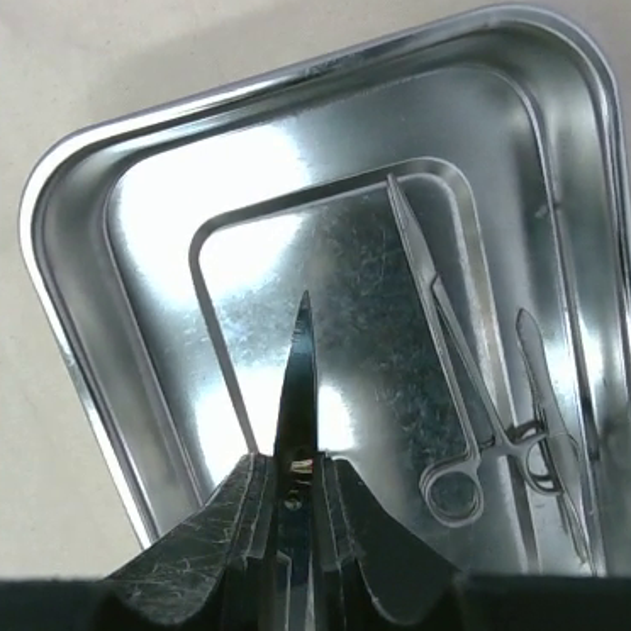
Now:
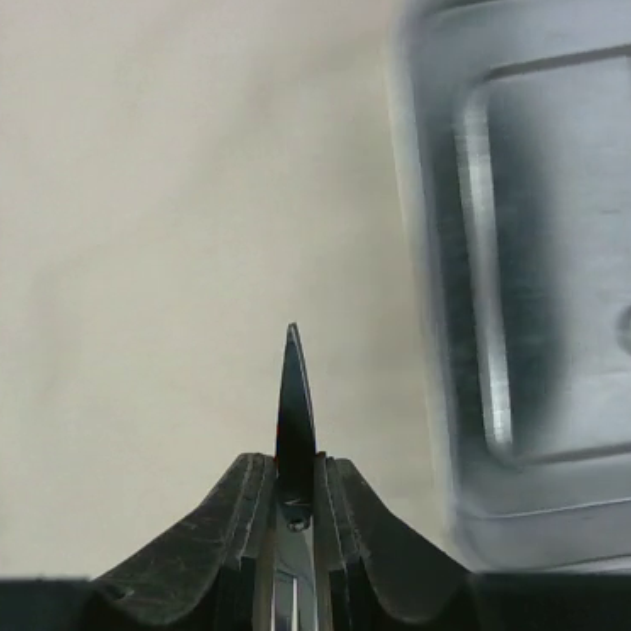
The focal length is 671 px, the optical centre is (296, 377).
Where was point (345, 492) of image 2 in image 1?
on the gripper
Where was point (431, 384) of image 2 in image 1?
hidden
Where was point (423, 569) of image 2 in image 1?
on the gripper
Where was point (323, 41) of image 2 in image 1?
hidden
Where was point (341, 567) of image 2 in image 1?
on the gripper
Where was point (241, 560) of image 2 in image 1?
on the gripper
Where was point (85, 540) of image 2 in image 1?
out of view
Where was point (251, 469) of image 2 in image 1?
on the gripper
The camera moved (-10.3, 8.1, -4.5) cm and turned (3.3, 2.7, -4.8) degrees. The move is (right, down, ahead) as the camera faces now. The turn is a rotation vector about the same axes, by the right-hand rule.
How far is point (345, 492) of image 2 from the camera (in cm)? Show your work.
Same point in image 1: it moves with the camera, so can't triangulate
Estimated depth ≈ 11.3 cm
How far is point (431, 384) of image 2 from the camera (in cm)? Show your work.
Same point in image 1: hidden, so can't triangulate
Estimated depth ≈ 29.8 cm
